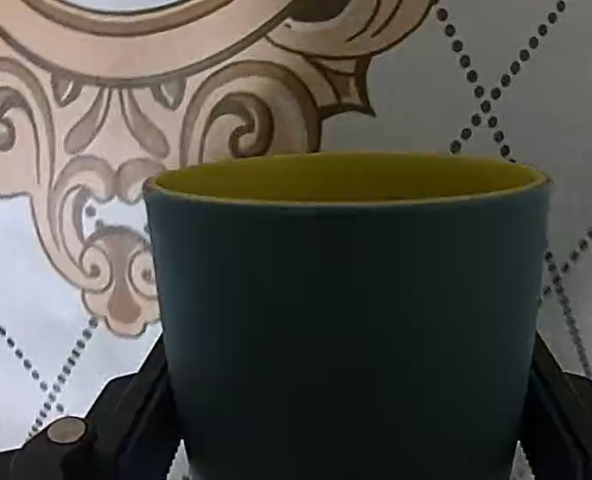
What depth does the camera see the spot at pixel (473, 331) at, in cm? Around 7 cm
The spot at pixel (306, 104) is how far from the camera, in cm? Around 14 cm
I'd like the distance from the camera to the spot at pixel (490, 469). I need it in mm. Around 85 mm
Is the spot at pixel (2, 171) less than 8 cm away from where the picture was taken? No
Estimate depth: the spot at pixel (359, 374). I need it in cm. Around 7 cm
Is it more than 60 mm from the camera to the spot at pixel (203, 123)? Yes
